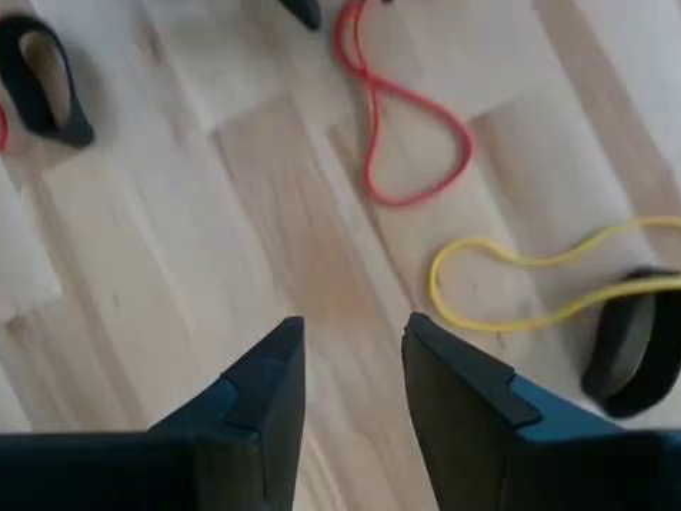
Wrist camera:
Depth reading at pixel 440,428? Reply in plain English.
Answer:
The depth is 0.081 metres.
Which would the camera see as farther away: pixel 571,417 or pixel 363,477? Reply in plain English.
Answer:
Pixel 363,477 lies farther out.
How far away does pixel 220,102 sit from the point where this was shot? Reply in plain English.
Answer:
It's about 0.186 metres away.
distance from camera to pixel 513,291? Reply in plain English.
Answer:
I'd estimate 0.183 metres.
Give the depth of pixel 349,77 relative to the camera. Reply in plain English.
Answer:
0.182 metres, roughly.
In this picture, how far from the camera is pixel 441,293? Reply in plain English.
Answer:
I'd say 0.185 metres.
